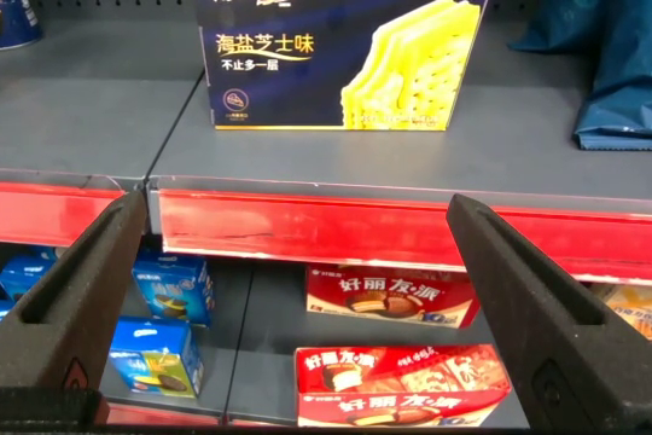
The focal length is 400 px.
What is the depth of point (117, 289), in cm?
9.9
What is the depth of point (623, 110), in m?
0.278
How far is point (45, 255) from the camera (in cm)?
64.4
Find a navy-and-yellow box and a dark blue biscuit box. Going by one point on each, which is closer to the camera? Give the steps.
Navy-and-yellow box: pixel (322, 64), depth ≈ 27.7 cm
Dark blue biscuit box: pixel (153, 351), depth ≈ 50.7 cm
Compare the depths: 27.7 < 50.7
Closer to the camera: navy-and-yellow box
